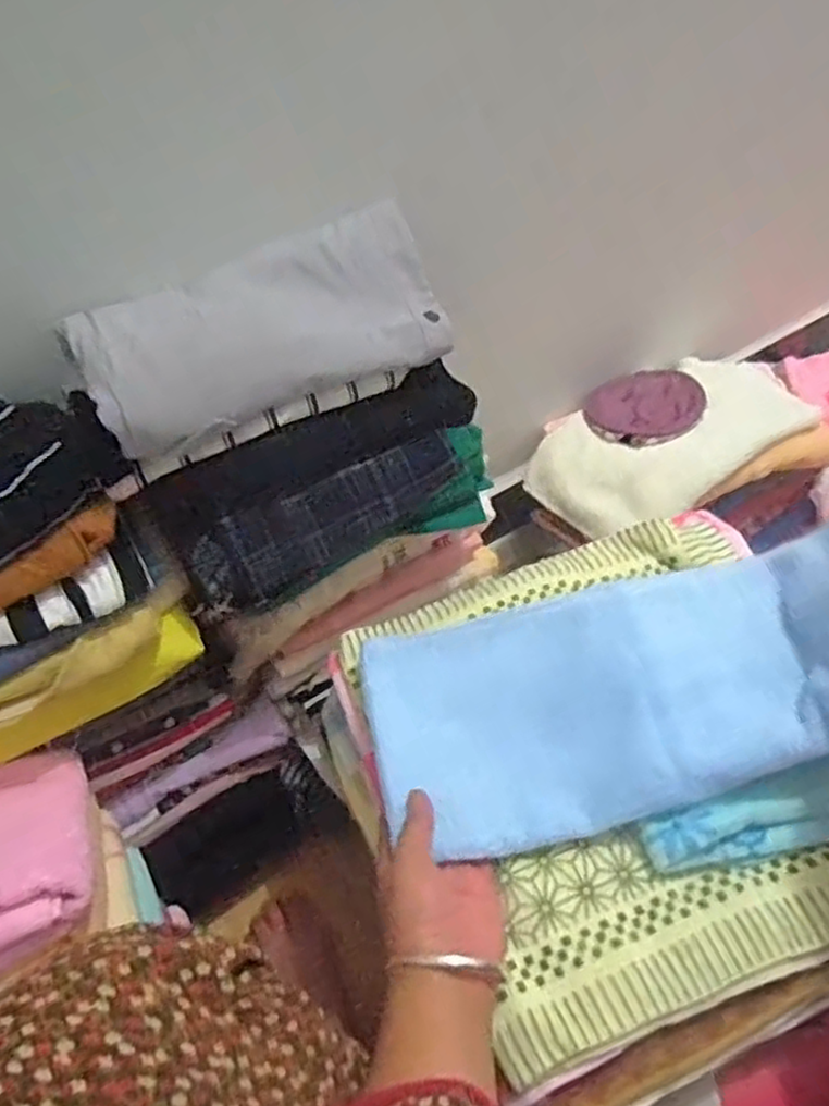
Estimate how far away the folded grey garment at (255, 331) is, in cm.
55.8
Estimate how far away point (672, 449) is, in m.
0.914
